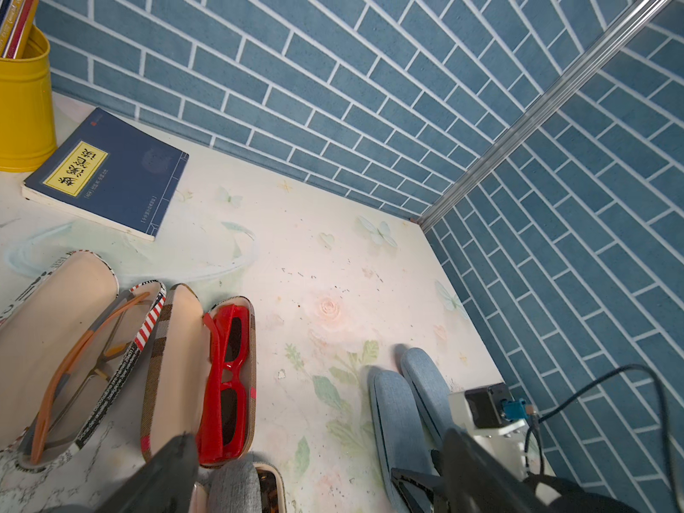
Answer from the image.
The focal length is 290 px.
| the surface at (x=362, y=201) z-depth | 80 centimetres |
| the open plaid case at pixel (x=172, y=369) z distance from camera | 24 centimetres |
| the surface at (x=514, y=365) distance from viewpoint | 70 centimetres |
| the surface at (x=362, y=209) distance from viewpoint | 73 centimetres |
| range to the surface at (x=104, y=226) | 32 centimetres |
